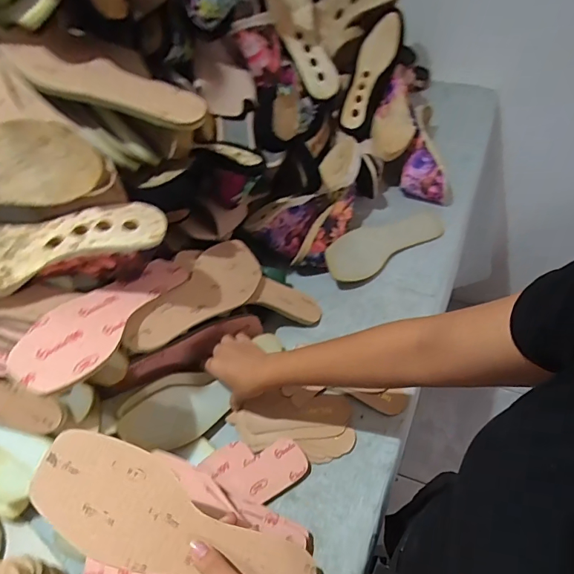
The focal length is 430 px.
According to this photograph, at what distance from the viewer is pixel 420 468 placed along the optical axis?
1.202 metres

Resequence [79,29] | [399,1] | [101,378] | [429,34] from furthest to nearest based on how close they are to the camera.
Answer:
[429,34], [399,1], [79,29], [101,378]

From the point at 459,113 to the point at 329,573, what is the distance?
1082 millimetres

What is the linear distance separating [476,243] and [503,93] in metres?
0.492

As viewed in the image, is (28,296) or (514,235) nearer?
(28,296)

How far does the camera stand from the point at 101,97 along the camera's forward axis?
535 millimetres

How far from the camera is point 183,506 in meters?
0.326

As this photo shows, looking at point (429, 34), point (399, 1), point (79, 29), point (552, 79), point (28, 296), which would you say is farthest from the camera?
point (552, 79)

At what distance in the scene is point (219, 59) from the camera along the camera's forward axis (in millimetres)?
709

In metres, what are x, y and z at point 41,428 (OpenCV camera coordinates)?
(-0.300, 0.176, 0.511)

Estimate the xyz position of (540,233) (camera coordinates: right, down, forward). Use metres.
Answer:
(0.905, -0.177, 1.537)

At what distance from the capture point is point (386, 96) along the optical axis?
85.4 cm

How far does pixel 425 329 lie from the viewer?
402mm

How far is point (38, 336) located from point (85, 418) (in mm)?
154

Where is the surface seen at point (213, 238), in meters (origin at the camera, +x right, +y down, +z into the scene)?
(-0.104, -0.062, 0.643)

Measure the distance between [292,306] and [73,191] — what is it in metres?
0.324

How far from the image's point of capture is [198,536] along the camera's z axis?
12.42 inches

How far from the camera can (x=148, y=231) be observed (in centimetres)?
48.1

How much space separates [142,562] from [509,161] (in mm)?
1410

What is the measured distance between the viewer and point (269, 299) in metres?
0.654

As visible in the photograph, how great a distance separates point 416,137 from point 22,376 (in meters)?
0.749

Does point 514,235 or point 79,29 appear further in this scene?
point 514,235
